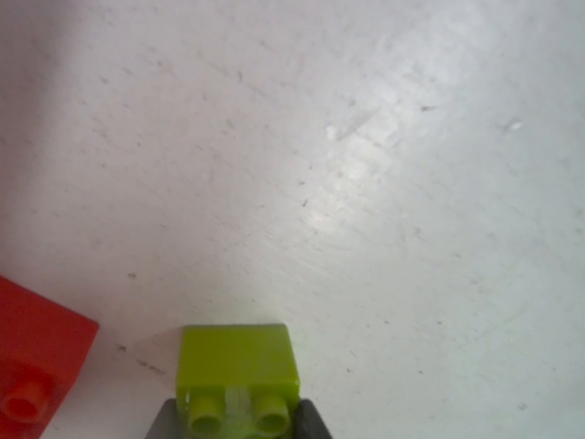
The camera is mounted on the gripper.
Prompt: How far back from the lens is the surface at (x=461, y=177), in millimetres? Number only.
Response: 90

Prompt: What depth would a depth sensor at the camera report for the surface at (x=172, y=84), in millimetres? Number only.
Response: 67

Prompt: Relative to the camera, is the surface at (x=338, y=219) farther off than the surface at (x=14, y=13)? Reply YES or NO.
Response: YES

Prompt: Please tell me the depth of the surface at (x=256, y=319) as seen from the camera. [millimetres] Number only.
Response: 97

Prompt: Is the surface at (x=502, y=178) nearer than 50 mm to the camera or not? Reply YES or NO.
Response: NO

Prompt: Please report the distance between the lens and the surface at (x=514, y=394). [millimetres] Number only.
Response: 130

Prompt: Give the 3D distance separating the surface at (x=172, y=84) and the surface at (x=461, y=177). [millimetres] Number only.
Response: 70

